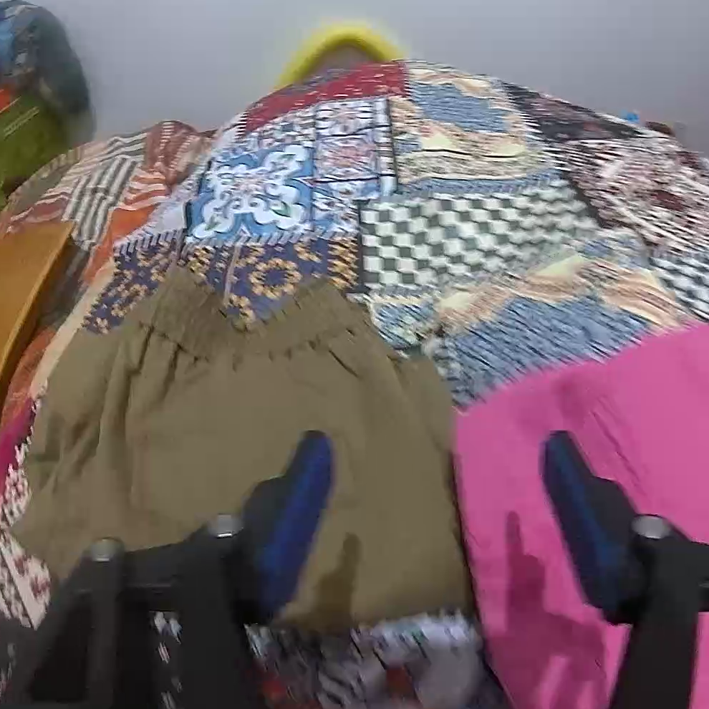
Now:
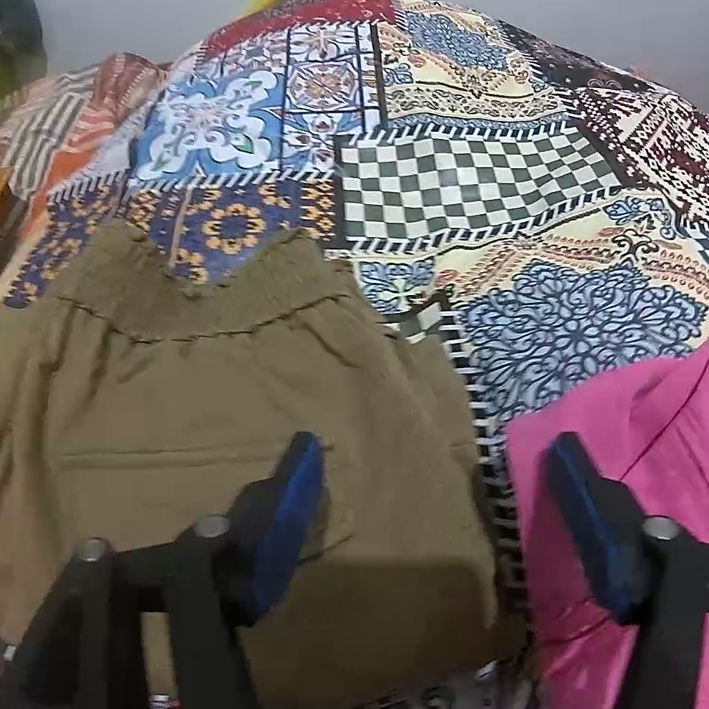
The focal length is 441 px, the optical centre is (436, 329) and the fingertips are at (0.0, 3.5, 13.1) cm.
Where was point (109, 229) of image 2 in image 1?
[177, 274]
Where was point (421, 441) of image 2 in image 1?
[412, 438]
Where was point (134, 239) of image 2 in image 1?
[196, 283]
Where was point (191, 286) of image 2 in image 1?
[240, 322]
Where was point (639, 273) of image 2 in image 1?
[599, 301]
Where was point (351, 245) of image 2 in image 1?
[369, 290]
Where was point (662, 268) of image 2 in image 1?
[620, 295]
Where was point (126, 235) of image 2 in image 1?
[190, 279]
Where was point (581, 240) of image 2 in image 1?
[556, 277]
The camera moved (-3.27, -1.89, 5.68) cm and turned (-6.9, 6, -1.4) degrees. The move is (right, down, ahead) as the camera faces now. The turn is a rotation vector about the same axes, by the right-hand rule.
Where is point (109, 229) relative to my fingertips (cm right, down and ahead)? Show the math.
In image 1: (177, 274)
Lens distortion: too large to triangulate
Depth by eye ≈ 16.8 cm
Right of the camera ≈ -16.0 cm
Down from the camera ≈ -4.9 cm
From the fingertips = (right, down, depth) − fingertips = (-16.0, -4.9, 16.8) − (0.0, 3.5, 13.1) = (-16.0, -8.4, 3.7) cm
Between the fingers? no
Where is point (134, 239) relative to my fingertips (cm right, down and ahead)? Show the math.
In image 1: (196, 283)
Lens distortion: too large to triangulate
Depth by eye ≈ 17.6 cm
Right of the camera ≈ -14.8 cm
Down from the camera ≈ -4.4 cm
From the fingertips = (right, down, depth) − fingertips = (-14.8, -4.4, 17.6) − (0.0, 3.5, 13.1) = (-14.8, -7.9, 4.5) cm
Between the fingers? no
